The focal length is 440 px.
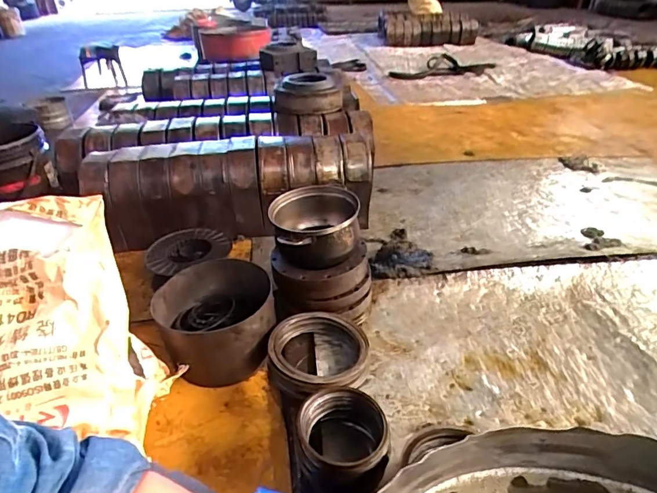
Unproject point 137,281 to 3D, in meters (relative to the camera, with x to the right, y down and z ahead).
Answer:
(-0.556, 0.102, 1.282)

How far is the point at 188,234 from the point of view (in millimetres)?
1335

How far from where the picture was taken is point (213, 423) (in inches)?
35.21

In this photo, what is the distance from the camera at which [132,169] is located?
4.802 ft

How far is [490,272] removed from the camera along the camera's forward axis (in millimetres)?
1234

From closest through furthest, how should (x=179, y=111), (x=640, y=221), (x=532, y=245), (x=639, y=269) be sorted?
(x=639, y=269) → (x=532, y=245) → (x=640, y=221) → (x=179, y=111)

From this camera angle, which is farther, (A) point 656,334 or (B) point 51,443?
(A) point 656,334

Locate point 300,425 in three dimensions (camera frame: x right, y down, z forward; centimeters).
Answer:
(-4.8, 30.1, 74.0)

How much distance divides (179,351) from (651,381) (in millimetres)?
1026

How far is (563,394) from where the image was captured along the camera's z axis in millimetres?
933

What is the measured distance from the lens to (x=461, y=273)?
48.74 inches

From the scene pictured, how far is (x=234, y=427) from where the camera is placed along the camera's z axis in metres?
0.882

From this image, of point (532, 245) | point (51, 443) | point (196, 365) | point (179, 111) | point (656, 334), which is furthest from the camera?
point (179, 111)

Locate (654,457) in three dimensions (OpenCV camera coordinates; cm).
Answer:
(34.0, 22.0, 45.9)

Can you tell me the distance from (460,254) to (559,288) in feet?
0.961

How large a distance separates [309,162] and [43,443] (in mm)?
1196

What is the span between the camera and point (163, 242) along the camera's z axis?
53.86 inches

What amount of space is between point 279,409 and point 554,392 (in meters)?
0.581

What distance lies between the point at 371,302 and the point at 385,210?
1.798ft

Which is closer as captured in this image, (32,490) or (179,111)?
(32,490)

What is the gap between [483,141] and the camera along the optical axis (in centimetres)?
242.4

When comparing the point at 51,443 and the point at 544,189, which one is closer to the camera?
the point at 51,443

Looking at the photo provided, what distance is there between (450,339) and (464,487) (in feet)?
1.964
